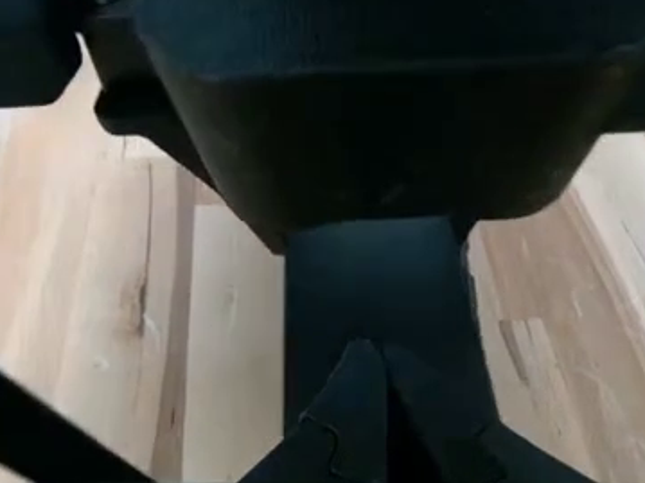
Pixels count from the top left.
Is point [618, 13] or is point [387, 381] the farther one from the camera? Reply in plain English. It's point [387, 381].
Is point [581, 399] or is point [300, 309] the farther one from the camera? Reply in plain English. It's point [581, 399].
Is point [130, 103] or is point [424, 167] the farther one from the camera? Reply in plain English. It's point [130, 103].
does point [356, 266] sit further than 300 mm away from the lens nope
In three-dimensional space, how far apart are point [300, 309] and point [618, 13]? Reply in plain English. Around 113 mm, point to point.
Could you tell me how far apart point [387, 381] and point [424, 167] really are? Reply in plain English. About 39 mm.
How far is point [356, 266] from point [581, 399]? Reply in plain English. The distance is about 105 mm.
